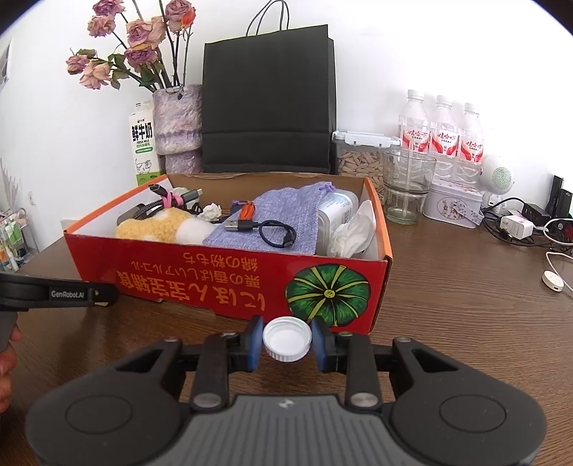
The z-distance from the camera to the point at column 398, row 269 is 28.0 centimeters.
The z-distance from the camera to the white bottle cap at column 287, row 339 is 11.7 centimeters.
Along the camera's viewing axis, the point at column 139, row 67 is 40.7 centimeters out.
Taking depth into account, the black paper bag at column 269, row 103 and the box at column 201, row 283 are 36.2 centimeters apart.
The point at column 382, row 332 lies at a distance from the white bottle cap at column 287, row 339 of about 11.7 centimeters.
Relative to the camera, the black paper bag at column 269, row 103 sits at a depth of 41.2 centimeters.
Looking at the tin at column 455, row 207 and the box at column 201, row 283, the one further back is the tin.
